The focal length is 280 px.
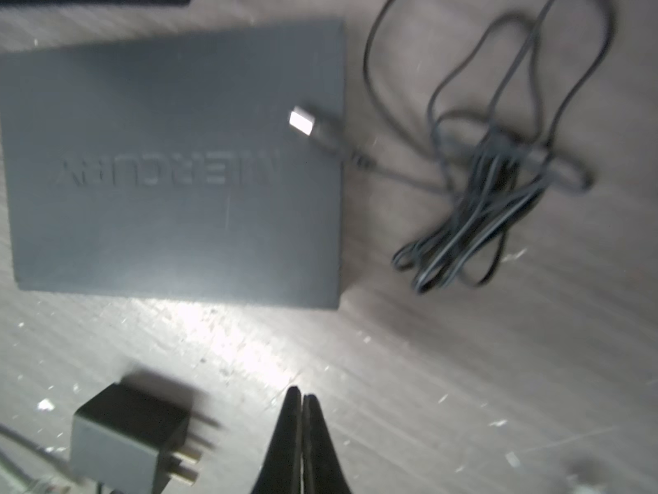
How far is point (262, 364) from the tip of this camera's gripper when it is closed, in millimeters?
56

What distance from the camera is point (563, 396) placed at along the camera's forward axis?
0.131m

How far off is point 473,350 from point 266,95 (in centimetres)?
13.7

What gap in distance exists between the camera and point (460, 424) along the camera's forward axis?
0.448 ft

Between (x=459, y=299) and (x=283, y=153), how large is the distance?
99 mm

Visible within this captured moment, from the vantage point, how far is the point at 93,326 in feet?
0.492

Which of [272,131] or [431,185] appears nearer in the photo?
[272,131]

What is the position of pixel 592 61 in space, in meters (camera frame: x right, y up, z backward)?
(0.103, 0.068, -0.118)

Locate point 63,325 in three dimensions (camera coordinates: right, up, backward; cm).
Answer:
(-15.9, -4.4, -15.2)

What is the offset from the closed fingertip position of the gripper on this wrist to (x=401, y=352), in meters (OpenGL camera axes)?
(0.043, 0.004, -0.042)

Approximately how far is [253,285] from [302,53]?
8.6 cm

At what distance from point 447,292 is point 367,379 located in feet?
0.181

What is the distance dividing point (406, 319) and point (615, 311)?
0.276ft

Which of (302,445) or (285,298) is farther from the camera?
(285,298)

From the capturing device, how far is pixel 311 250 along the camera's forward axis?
0.358 feet

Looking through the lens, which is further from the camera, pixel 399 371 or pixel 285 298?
pixel 399 371

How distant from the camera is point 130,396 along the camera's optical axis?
0.144 m

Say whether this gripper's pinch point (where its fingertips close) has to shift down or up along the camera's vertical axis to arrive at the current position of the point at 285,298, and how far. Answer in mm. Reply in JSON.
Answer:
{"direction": "up", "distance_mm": 31}

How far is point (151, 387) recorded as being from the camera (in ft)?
0.492

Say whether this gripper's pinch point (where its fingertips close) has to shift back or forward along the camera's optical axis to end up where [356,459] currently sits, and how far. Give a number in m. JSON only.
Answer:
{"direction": "back", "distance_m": 0.029}

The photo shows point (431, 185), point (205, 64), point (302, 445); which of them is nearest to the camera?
point (302, 445)

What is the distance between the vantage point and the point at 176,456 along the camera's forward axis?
0.141m

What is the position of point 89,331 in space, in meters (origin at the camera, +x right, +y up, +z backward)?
(-0.141, -0.046, -0.150)

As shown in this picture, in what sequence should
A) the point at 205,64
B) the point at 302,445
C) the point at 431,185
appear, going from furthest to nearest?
the point at 431,185 > the point at 205,64 > the point at 302,445

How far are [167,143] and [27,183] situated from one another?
75mm

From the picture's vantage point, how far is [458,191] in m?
0.127

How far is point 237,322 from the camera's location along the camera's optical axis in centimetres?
14.2
